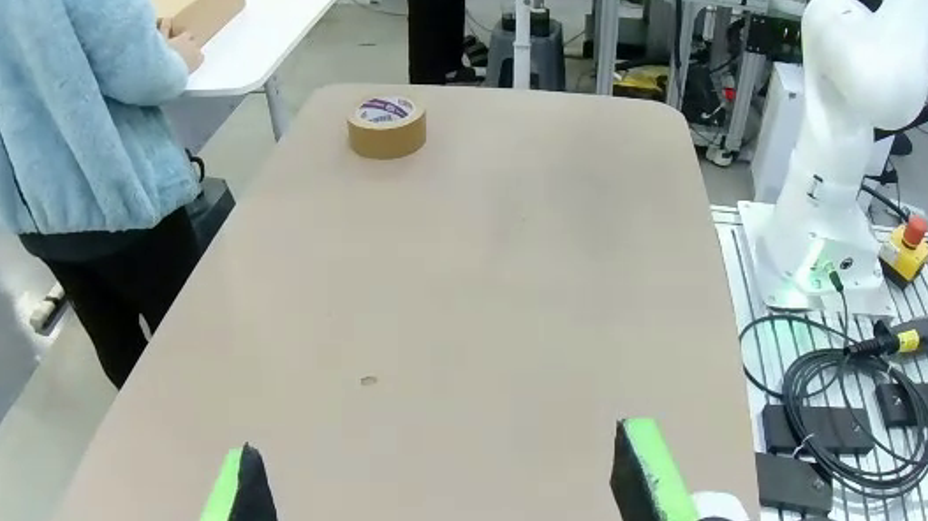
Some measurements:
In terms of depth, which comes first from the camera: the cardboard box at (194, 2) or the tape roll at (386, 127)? tape roll
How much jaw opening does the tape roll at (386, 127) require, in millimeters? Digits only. 106
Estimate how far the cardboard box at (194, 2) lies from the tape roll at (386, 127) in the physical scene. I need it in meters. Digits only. 0.666
